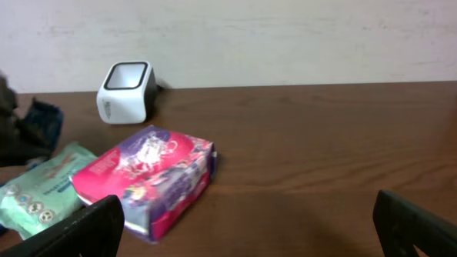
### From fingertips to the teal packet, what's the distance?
approx. 287 mm

